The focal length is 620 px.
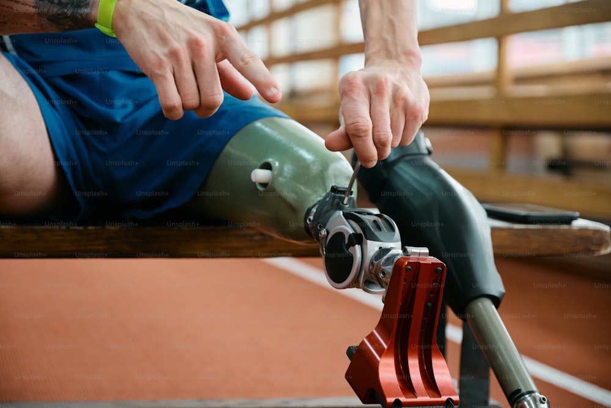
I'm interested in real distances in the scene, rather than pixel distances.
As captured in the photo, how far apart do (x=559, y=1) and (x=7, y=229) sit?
8.76 feet

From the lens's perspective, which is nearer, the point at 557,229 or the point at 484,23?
the point at 557,229

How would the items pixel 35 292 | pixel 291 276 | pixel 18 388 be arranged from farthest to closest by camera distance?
pixel 291 276 > pixel 35 292 > pixel 18 388

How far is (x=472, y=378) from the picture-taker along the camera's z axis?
1.19 metres

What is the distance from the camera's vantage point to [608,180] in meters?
2.94

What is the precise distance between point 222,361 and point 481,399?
2.35ft

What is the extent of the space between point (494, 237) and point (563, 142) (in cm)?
262

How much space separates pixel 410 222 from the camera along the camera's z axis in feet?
2.54

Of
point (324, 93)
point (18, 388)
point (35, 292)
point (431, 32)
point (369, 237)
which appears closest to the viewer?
point (369, 237)

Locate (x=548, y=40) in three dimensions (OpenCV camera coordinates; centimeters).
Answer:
(125, -84, 317)

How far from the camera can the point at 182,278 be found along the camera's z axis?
8.36 ft

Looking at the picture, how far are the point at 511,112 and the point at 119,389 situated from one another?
2307mm

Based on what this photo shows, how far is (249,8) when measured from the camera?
6.44 metres

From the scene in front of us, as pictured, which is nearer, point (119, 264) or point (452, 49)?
point (119, 264)

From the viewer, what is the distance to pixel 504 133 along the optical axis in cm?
312

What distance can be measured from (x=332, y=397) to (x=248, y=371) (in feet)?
1.21

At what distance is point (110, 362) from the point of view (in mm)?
1597

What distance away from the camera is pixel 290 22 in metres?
5.63

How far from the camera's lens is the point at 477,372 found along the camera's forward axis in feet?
3.91

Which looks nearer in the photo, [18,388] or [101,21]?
[101,21]

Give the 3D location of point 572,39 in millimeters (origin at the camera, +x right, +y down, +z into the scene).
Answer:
(1401, -862, 3230)

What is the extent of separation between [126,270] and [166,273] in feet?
0.61

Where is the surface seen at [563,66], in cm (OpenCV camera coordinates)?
(144, -76, 344)
